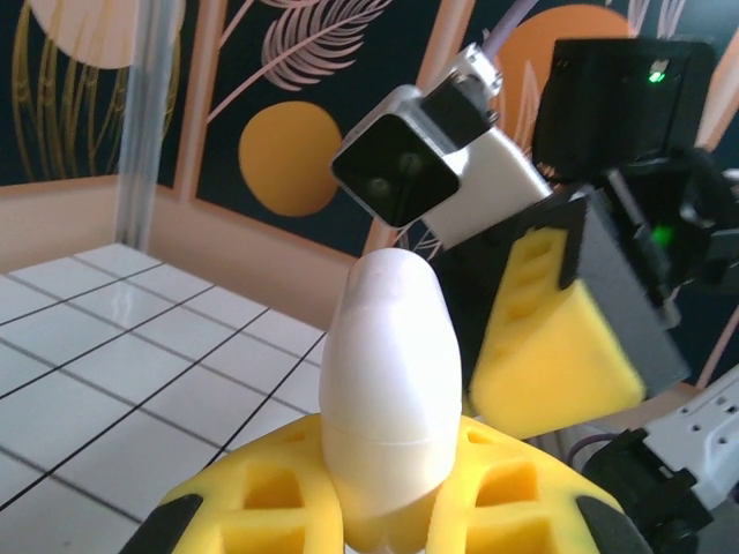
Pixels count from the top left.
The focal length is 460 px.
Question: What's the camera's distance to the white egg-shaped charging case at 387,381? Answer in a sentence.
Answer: Relative to the camera, the white egg-shaped charging case at 387,381 sits at a depth of 63 mm.

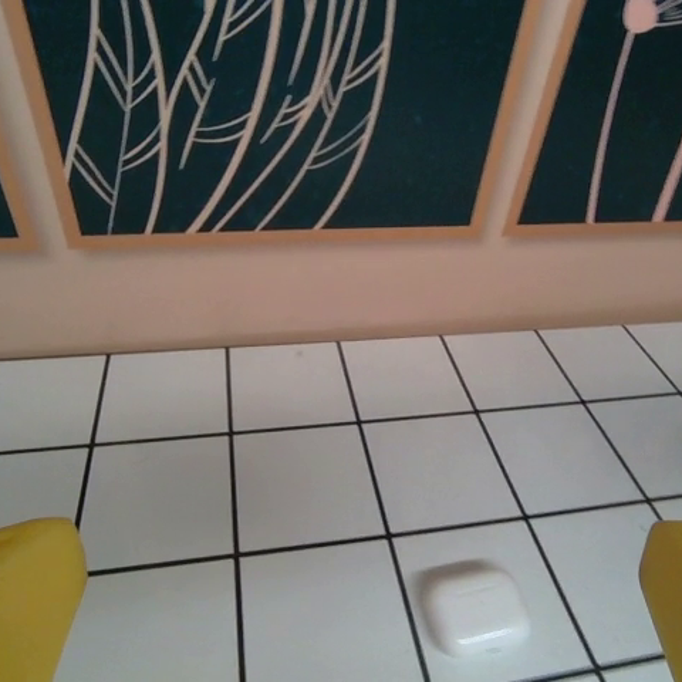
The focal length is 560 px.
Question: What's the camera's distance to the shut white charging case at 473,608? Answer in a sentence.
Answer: Relative to the camera, the shut white charging case at 473,608 sits at a depth of 334 mm.

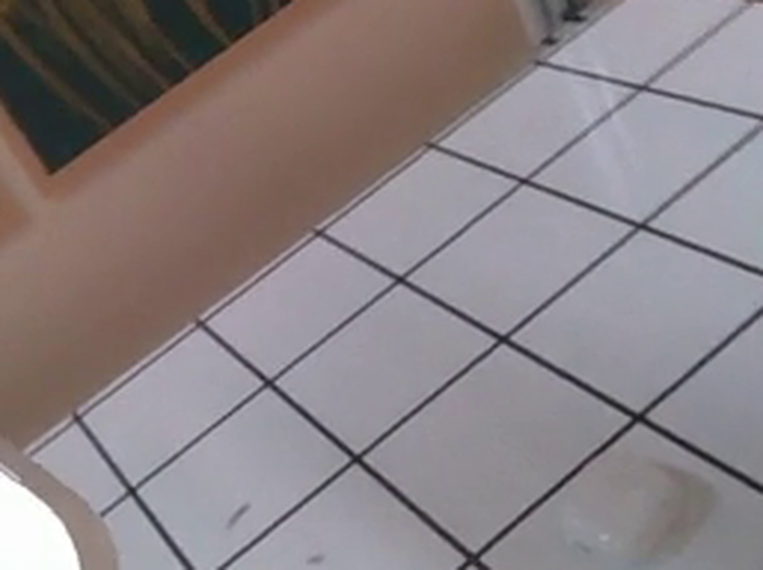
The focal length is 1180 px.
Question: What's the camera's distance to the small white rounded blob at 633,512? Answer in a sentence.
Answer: Relative to the camera, the small white rounded blob at 633,512 sits at a depth of 488 mm.

